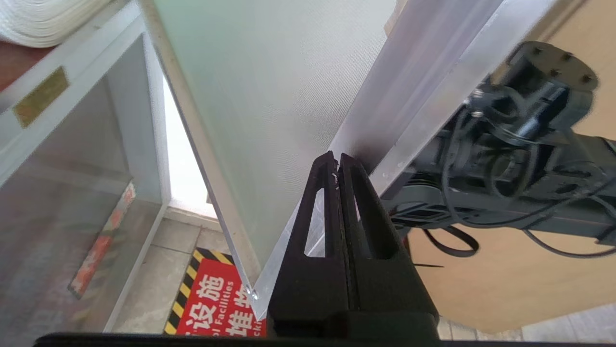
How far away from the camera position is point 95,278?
73.5 cm

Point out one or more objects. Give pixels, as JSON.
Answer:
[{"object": "red floor sign", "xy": [211, 303]}, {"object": "door", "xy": [288, 96]}]
